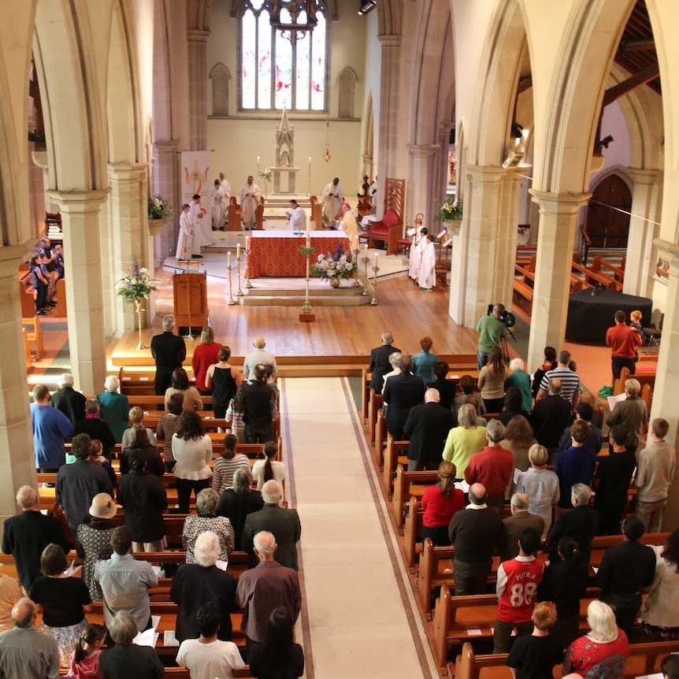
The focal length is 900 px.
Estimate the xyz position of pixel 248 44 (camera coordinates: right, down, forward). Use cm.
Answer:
(-322, -1044, 3181)

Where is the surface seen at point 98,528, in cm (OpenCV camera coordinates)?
(-166, 131, 620)

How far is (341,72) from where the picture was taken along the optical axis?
32.0 meters

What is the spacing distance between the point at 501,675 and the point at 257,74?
28.9 meters

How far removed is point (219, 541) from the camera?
20.7ft

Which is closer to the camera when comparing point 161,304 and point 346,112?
point 161,304

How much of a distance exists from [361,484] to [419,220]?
33.7 ft

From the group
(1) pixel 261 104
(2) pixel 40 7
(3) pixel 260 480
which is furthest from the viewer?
(1) pixel 261 104

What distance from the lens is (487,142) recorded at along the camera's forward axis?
48.3 ft

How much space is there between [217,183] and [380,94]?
16.5 ft

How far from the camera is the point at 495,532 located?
654 cm

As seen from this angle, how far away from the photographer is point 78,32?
10695 mm

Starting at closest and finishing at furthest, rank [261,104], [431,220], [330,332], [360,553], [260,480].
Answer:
[260,480] → [360,553] → [330,332] → [431,220] → [261,104]

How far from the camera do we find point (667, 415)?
8.58 meters

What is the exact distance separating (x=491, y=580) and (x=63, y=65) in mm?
7882

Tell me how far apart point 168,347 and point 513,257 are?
7.56 m

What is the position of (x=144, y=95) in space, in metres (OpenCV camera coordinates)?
(-3.27, -4.09, 15.10)

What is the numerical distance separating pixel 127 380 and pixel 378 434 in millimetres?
3310

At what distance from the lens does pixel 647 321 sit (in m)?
15.8

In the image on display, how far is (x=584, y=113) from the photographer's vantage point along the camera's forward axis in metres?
11.5

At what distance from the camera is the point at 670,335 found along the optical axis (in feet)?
27.6

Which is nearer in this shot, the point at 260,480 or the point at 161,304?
the point at 260,480
